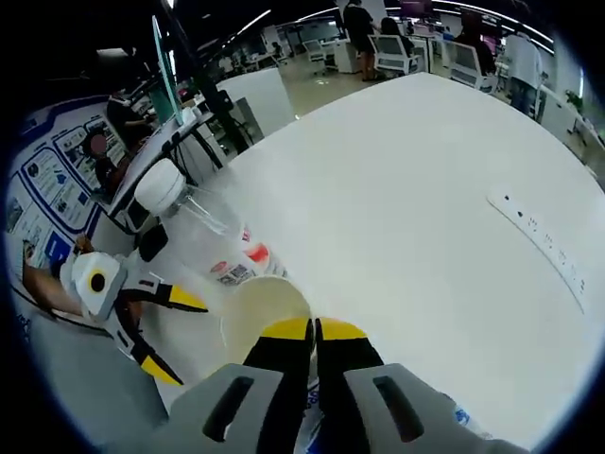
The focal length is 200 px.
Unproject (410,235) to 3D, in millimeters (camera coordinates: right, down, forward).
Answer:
(115, 6, 212)

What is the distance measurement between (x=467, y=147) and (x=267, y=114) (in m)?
1.767

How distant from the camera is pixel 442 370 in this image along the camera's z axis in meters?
0.123

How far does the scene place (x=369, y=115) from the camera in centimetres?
38.5

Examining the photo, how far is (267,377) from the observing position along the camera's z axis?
5.2 cm

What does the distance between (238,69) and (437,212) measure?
557.7 centimetres

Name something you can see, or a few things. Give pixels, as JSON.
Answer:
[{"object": "power strip", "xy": [549, 248]}]

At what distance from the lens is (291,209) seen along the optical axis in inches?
11.12

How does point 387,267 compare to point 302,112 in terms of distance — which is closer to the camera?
point 387,267

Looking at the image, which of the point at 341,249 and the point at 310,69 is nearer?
the point at 341,249

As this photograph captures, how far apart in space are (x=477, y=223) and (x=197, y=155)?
5.460 ft

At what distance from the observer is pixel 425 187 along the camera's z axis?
24.1 centimetres

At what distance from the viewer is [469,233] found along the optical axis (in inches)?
7.41

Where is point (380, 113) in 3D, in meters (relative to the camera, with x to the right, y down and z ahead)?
(0.157, -0.270, 0.383)

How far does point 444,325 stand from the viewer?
5.82 inches

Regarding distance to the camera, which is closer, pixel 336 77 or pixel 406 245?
pixel 406 245

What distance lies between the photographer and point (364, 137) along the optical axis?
13.31 inches

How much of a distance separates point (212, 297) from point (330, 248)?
0.172 meters
